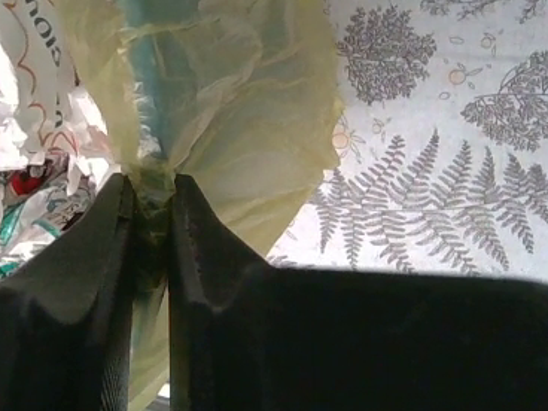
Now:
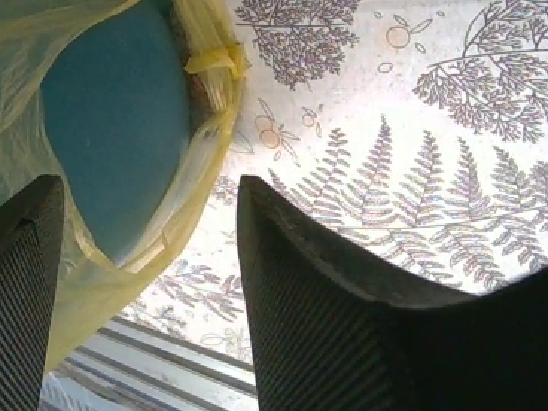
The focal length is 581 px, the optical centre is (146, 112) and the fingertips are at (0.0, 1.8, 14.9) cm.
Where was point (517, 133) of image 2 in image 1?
[524, 144]
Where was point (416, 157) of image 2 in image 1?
[454, 158]
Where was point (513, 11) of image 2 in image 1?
[533, 69]
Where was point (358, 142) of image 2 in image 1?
[412, 146]
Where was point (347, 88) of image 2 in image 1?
[413, 107]
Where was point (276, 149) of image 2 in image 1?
[343, 149]
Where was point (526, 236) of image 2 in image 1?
[519, 213]
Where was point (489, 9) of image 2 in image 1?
[519, 67]
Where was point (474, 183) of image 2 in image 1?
[490, 177]
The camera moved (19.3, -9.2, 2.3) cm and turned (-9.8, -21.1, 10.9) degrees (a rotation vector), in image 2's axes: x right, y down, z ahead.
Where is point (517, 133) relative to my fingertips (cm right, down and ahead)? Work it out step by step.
Match in image 1: (524, 144)
Lens distortion: small
Without the rotation = (524, 144) rotated by (9.8, 21.1, -10.9) degrees = (951, -97)
Parallax in x = 951 - 517 = 434 px
Pixels from centre = 951 - 146 = 805 px
Depth = (focal length · move right - pixels from centre · move ahead) / parallax = (581 · 19.3 - 805 · 2.3) / 434 = (11213.3 - 1851.5) / 434 = 9361.8 / 434 = 21.6 cm
Right of the camera ≈ 14.0 cm
Down from the camera ≈ 0.8 cm
Offset = (right, down, depth) - fingertips = (14.0, 0.8, 21.6) - (0.0, 1.8, 14.9) = (14.0, -1.0, 6.7) cm
Between the fingers? no
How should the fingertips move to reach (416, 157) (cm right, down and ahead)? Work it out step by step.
Match in image 1: (454, 158)
Lens distortion: small
Without the rotation = (454, 158) rotated by (9.8, 21.1, -10.9) degrees = (815, -50)
Parallax in x = 815 - 416 = 399 px
Pixels from centre = 815 - 146 = 669 px
Depth = (focal length · move right - pixels from centre · move ahead) / parallax = (581 · 19.3 - 669 · 2.3) / 399 = (11213.3 - 1538.7) / 399 = 9674.6 / 399 = 24.2 cm
Right of the camera = (x - centre x) · depth / focal length = (416 - 146) · 24.2 / 581 = 11.2 cm
Down from the camera = (y - centre y) · depth / focal length = (157 - 112) · 24.2 / 581 = 1.9 cm
Offset = (right, down, depth) - fingertips = (11.2, 1.9, 24.2) - (0.0, 1.8, 14.9) = (11.2, 0.1, 9.3) cm
Between the fingers? no
